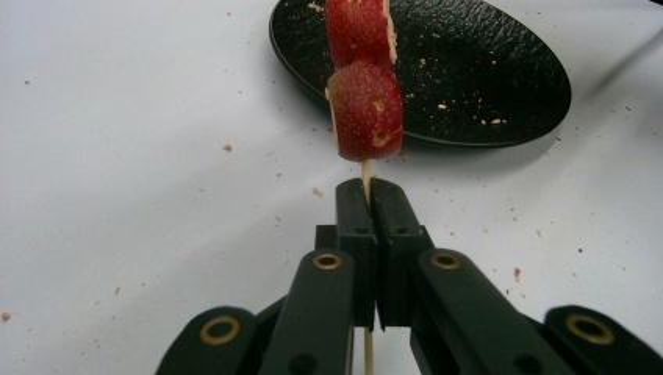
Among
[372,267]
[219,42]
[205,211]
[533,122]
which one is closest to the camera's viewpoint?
[372,267]

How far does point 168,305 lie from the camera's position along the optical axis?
128 mm

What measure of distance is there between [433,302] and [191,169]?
0.463 feet

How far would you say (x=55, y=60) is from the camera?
0.668ft

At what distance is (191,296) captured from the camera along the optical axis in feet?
0.431

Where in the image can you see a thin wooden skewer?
(365, 172)

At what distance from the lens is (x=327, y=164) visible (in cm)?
18.3

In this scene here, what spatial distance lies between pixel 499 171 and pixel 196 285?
0.566ft

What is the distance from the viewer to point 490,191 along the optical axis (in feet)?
0.614

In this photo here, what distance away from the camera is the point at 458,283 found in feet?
0.208

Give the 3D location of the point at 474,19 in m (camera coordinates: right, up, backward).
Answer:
(0.122, 0.141, -0.283)

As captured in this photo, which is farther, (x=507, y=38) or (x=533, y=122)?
(x=507, y=38)

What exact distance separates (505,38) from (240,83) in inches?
8.32

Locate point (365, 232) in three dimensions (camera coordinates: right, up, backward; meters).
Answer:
(0.008, -0.011, -0.081)

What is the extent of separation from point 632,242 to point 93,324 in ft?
0.831

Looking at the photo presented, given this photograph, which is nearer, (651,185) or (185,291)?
(185,291)

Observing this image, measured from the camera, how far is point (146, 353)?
0.384ft

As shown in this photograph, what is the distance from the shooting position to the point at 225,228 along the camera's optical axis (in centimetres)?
15.1
